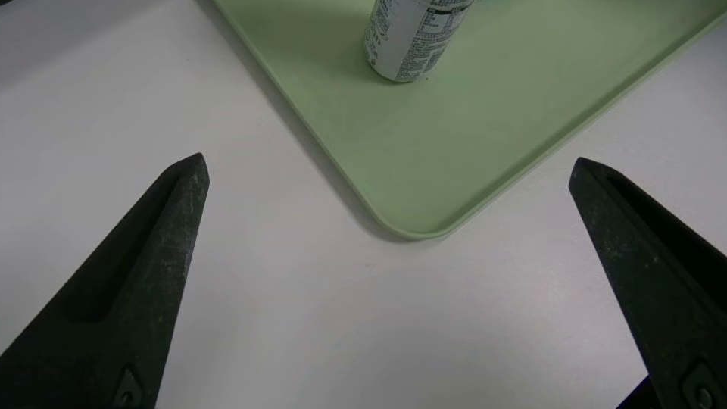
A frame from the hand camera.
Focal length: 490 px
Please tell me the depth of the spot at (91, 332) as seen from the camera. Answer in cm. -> about 7.2 centimeters
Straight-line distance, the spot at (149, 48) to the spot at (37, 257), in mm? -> about 136 millimeters
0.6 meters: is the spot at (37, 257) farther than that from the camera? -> nope
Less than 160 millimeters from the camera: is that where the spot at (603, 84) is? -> nope
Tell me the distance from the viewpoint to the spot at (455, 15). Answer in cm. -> about 24.5 centimeters
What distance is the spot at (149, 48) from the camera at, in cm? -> about 29.4 centimeters
